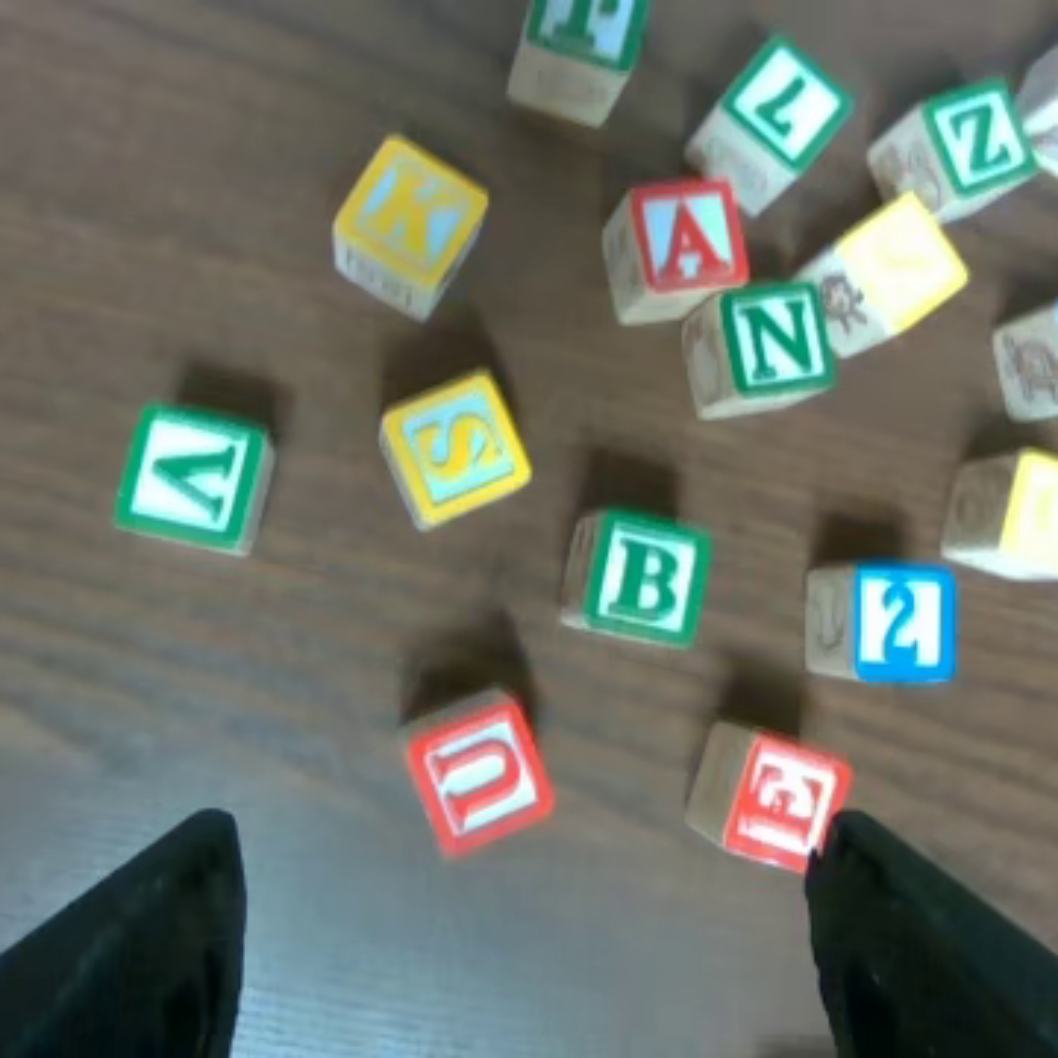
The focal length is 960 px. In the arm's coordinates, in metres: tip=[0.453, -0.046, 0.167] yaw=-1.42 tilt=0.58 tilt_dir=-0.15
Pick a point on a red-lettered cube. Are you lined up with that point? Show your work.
Red-lettered cube: pixel (477, 774)
Spot straight below the gripper: (399, 708)
Gap right in the image ≈ 0.017 m
Gap up in the image ≈ -0.014 m
Image right, in the arm's axes = (cos(yaw), sin(yaw)) = (cos(-1.42), sin(-1.42)) = (0.150, -0.989)
Image up, in the arm's axes = (-sin(yaw), cos(yaw)) = (0.989, 0.150)
Move = gap right · image right + gap up · image up = 0.017 · (0.150, -0.989) + (-0.014) · (0.989, 0.150) = (-0.011, -0.019) m
Target = tip + move = (0.453, -0.046) + (-0.011, -0.019) = (0.442, -0.065) m
Length of the move = √((-0.011)² + (-0.019)²) = 0.022 m
Lined up (within 0.02 m)? 0.022 ≥ 0.02, so no
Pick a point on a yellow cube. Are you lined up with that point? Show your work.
Yellow cube: pixel (1027, 515)
Spot straight below the gripper: (399, 708)
Gap right in the image ≈ 0.170 m
Gap up in the image ≈ 0.055 m
Image right, in the arm's axes = (cos(yaw), sin(yaw)) = (cos(-1.42), sin(-1.42)) = (0.150, -0.989)
Image up, in the arm's axes = (-sin(yaw), cos(yaw)) = (0.989, 0.150)
Move = gap right · image right + gap up · image up = 0.170 · (0.150, -0.989) + 0.055 · (0.989, 0.150) = (0.080, -0.160) m
Target = tip + move = (0.453, -0.046) + (0.080, -0.160) = (0.533, -0.206) m
Length of the move = √(0.080² + (-0.160)²) = 0.179 m
Lined up (within 0.02 m)? 0.179 ≥ 0.02, so no
